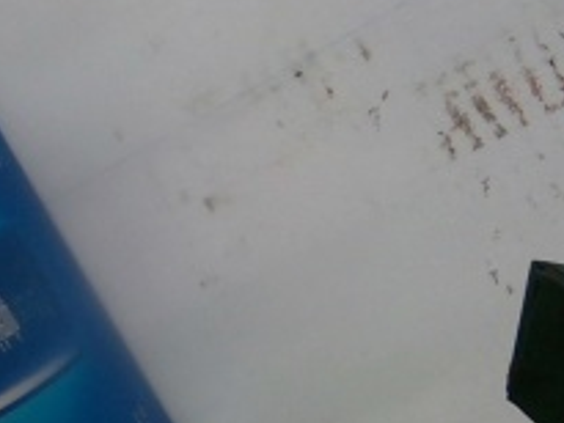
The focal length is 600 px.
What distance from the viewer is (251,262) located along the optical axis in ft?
1.013

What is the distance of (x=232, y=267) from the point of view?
12.17 inches

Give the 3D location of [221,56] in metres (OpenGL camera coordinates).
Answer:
(-0.031, 0.076, -0.295)

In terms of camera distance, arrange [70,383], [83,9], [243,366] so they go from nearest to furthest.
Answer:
1. [70,383]
2. [83,9]
3. [243,366]

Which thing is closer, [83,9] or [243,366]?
[83,9]

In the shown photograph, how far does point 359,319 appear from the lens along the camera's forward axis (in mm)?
314

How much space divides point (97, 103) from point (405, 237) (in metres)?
0.168

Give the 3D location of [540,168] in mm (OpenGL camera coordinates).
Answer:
(119, 19, -305)

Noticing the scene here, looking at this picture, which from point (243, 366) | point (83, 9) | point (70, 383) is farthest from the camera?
point (243, 366)

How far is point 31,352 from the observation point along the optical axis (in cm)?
22.0

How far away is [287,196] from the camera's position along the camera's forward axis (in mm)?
304

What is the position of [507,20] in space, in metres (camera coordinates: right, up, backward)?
(0.100, 0.086, -0.295)

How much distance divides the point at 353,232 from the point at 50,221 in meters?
0.156

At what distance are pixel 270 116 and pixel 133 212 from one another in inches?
3.36

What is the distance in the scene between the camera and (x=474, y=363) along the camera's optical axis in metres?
0.318

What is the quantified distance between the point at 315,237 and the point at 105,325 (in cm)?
11.7

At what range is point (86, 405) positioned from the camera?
0.241 metres

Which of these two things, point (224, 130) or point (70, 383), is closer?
point (70, 383)

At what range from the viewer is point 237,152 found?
301 millimetres

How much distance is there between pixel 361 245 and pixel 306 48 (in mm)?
100

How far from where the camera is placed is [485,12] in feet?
0.967

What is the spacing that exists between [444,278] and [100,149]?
18.5 centimetres

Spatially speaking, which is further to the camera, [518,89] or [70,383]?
[518,89]
